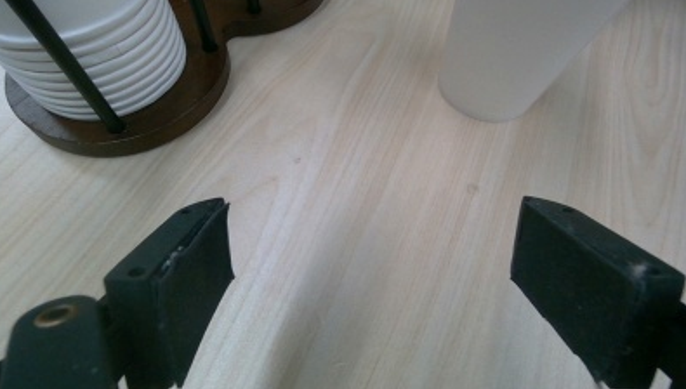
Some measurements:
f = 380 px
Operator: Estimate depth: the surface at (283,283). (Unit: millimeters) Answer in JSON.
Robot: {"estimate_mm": 153}
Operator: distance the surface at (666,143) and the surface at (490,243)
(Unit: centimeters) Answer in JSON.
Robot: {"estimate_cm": 12.3}
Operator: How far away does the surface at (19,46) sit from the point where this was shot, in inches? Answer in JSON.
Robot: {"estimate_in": 5.2}
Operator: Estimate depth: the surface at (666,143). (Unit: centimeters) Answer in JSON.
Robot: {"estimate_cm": 20.3}
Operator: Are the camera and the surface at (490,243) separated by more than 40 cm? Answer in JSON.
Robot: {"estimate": false}
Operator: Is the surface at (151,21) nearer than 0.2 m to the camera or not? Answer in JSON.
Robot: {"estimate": true}
